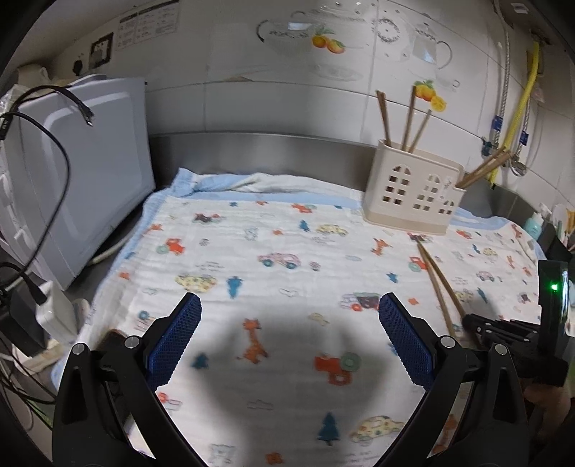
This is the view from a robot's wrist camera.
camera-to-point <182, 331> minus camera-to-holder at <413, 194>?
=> -25.1cm
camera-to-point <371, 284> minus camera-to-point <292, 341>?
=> 6.8cm
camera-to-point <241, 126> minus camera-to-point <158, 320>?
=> 33.4cm
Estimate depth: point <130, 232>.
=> 29.6cm
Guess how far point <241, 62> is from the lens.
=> 32.9cm
